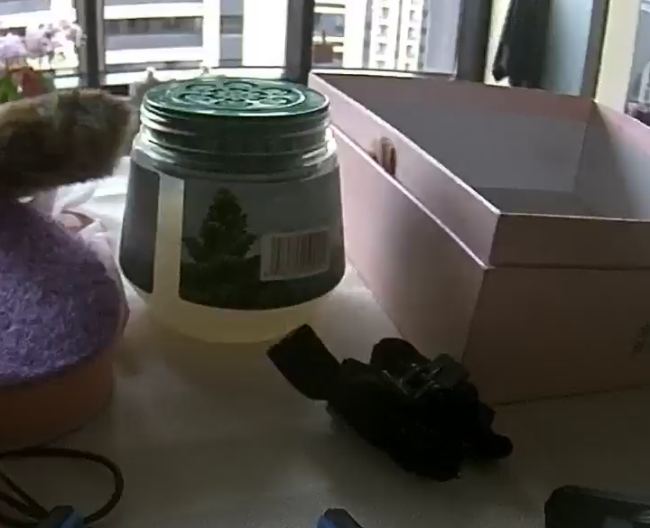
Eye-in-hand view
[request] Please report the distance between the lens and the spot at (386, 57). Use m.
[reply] 2.623 m
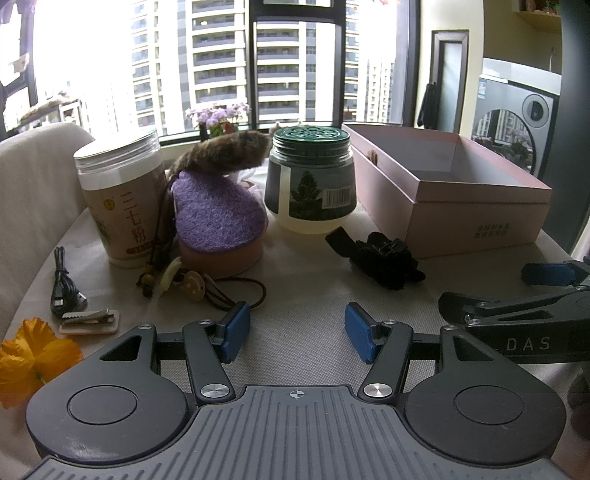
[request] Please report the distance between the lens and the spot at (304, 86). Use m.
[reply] 2.103 m
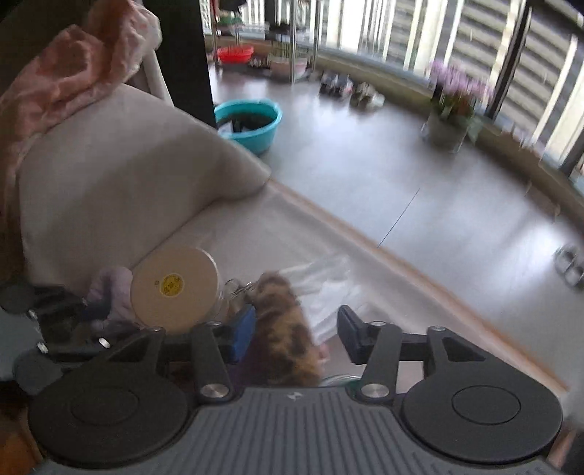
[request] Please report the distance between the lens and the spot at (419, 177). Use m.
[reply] 1.309 m
